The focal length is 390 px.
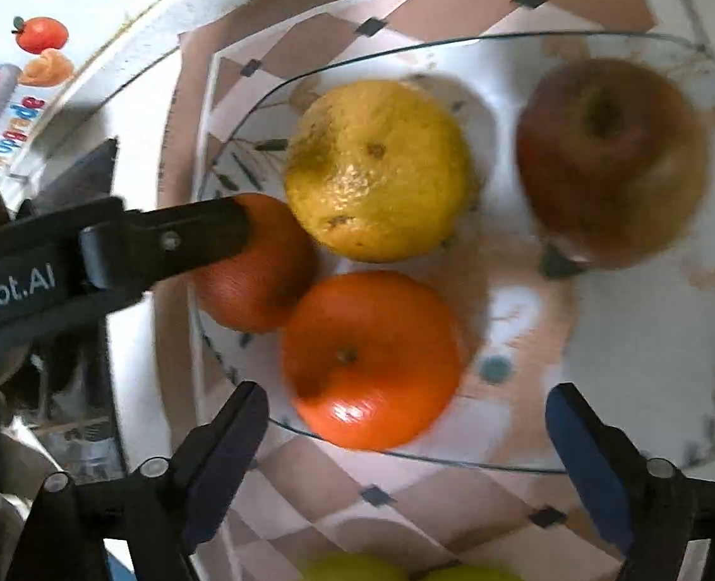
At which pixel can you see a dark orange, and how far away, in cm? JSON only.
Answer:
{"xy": [260, 268], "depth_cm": 14.5}

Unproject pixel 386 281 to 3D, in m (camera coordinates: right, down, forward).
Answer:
(0.009, -0.003, 0.124)

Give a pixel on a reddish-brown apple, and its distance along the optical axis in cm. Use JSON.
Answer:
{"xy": [611, 161], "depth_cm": 7.5}

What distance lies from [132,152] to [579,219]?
1.084 feet

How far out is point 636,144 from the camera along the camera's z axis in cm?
7.1

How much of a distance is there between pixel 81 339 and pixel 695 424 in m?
0.458

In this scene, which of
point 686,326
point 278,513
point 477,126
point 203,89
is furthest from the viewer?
point 203,89

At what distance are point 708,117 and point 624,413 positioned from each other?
0.119 meters

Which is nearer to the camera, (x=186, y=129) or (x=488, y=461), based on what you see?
(x=488, y=461)

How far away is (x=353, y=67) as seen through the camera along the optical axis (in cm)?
14.8

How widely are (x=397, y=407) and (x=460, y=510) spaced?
8.7cm

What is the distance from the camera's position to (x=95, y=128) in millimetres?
327

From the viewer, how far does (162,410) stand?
25.7 centimetres

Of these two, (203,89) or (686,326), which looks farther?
(203,89)

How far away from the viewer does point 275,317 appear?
0.157 m

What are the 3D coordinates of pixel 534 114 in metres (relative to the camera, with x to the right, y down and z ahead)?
(0.045, -0.047, 0.088)

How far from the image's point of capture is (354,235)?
0.115 metres

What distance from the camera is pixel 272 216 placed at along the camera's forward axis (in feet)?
0.493

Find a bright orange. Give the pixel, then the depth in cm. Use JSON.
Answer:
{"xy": [374, 357], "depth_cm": 11.3}

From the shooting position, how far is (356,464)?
181 millimetres

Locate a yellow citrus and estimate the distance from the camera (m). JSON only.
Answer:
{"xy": [377, 170], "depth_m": 0.102}
